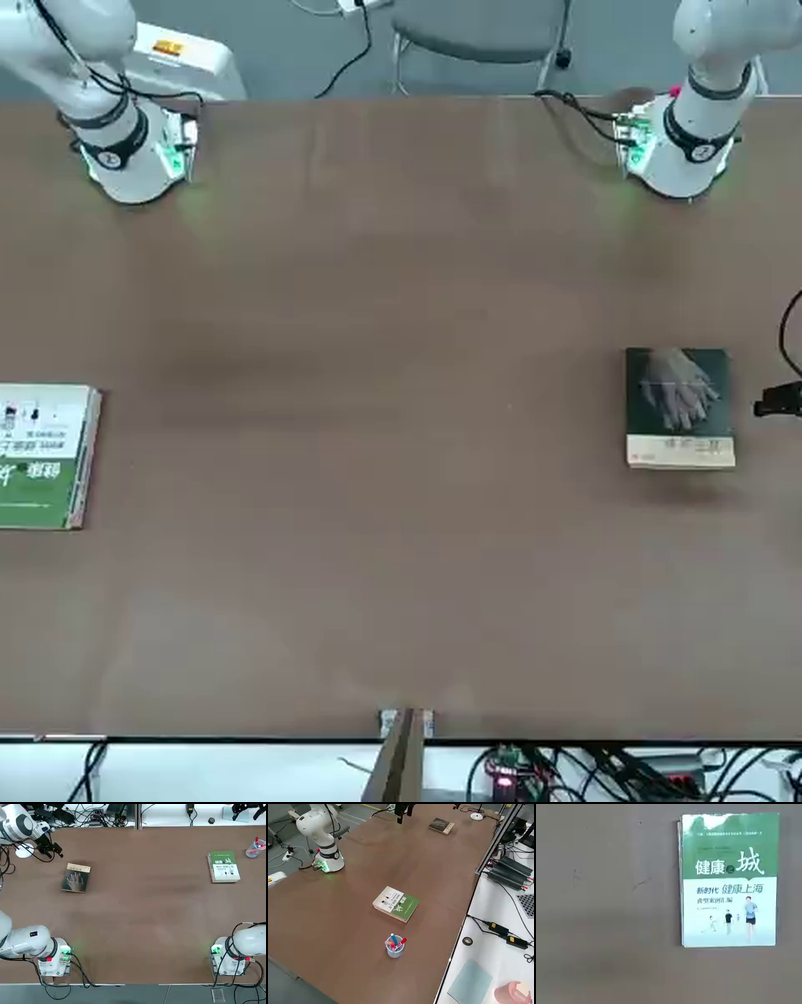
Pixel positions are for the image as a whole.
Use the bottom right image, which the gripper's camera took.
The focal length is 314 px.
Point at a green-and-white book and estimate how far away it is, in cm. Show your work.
Position in the image: (729, 880)
Edge pixels: (728, 813), (728, 946)
Apparent size = 946 - 813 = 133 px
Physical size ≈ 24.2 cm
Depth = focal length * physical size / apparent size = 314 * 24.2 / 133 = 57.1 cm
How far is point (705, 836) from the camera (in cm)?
55.6
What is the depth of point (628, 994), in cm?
64.7
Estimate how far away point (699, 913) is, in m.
0.581
